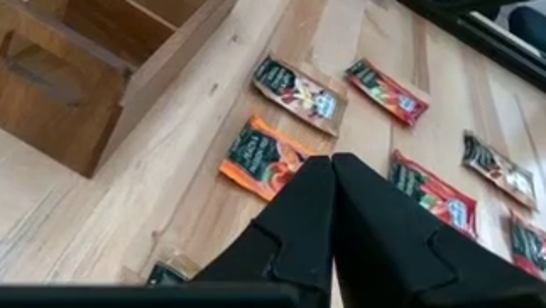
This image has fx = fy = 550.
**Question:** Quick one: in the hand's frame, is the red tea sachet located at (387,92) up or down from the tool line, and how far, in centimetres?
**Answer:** down by 12.0 cm

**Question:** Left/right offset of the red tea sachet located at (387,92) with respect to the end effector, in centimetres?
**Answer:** right by 8.3 cm

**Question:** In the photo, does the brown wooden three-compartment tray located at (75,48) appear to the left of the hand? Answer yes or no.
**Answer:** yes

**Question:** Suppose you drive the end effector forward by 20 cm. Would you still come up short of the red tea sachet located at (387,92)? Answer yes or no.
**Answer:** yes

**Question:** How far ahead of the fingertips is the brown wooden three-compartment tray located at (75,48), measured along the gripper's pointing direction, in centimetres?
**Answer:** ~12.9 cm

